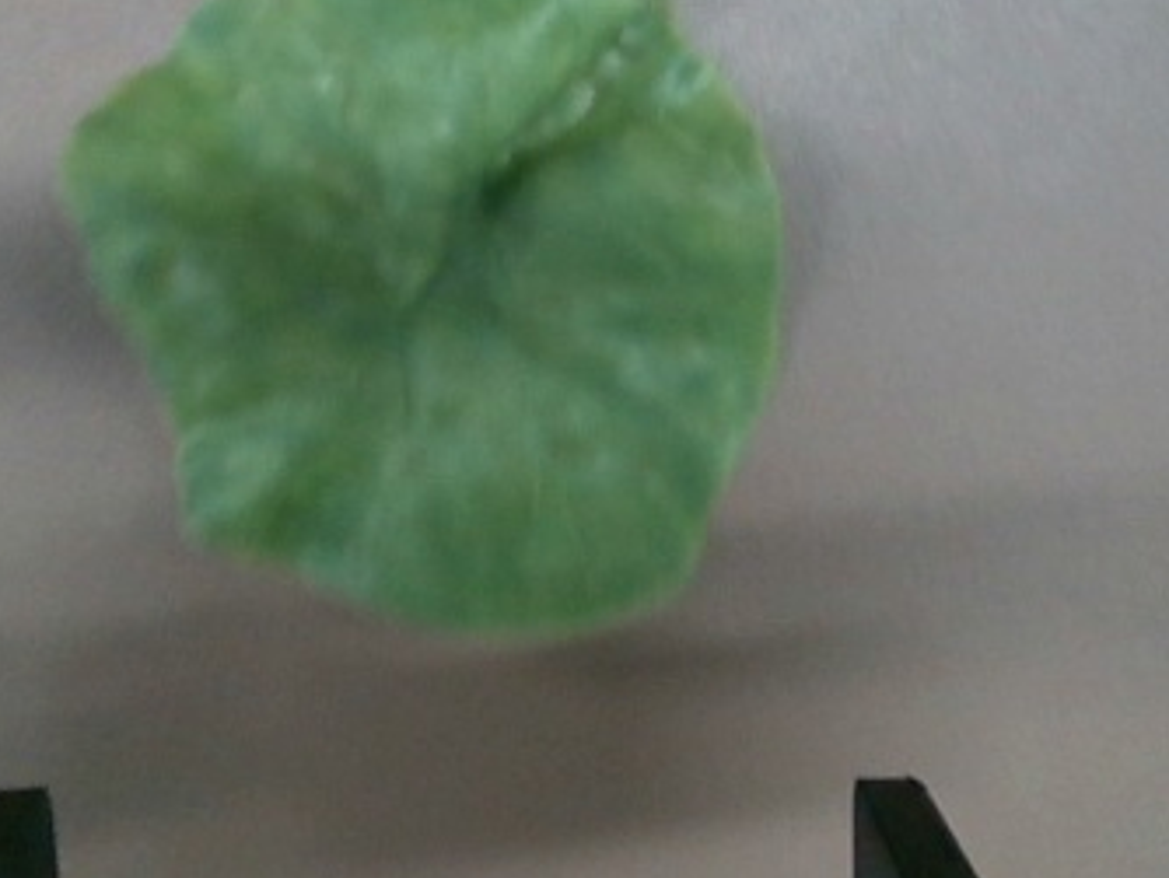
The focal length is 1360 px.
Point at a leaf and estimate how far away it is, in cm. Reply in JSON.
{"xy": [435, 306], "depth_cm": 21.2}
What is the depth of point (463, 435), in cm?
21.5
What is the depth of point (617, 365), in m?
0.214
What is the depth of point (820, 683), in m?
0.223
